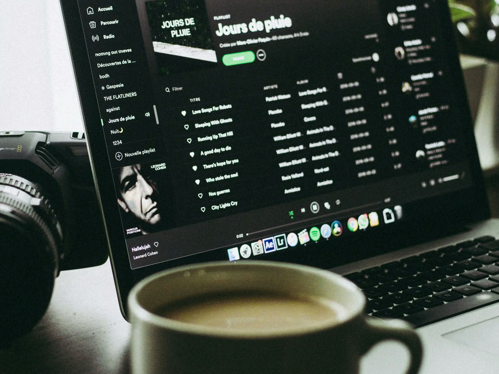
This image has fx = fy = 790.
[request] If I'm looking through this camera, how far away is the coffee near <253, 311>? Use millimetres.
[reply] 348 millimetres.
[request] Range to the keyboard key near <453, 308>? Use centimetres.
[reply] 48 centimetres.
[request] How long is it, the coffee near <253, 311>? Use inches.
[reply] 3 inches.
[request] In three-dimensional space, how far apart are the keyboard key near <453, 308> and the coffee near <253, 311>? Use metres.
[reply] 0.19 metres.
